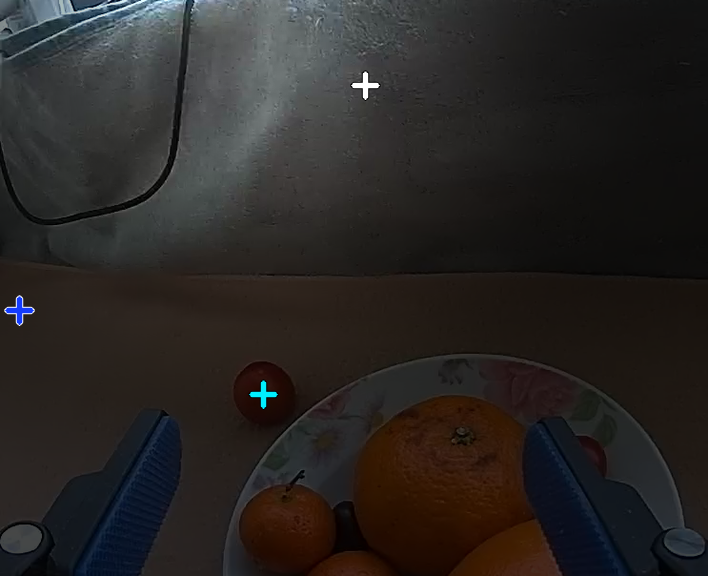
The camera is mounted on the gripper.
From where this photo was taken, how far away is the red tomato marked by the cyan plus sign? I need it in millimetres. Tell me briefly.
286 mm or so.
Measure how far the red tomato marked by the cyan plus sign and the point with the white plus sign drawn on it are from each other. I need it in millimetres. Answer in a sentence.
My estimate is 155 mm.
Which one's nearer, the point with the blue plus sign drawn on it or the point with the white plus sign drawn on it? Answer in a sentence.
That's the point with the white plus sign drawn on it.
